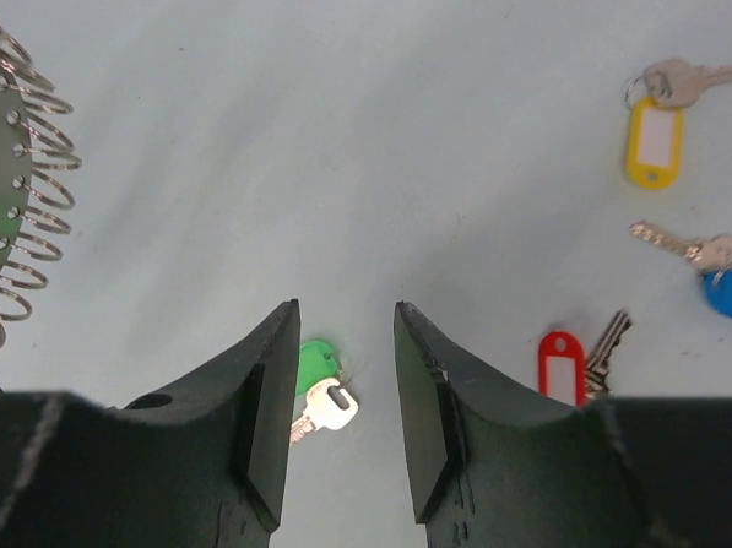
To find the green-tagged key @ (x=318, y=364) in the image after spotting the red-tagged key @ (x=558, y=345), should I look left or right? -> left
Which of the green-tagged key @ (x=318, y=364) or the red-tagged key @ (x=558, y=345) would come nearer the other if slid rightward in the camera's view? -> the green-tagged key
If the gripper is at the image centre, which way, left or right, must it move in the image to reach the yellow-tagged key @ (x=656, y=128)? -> right
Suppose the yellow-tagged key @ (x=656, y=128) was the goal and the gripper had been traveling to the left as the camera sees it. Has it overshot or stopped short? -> overshot
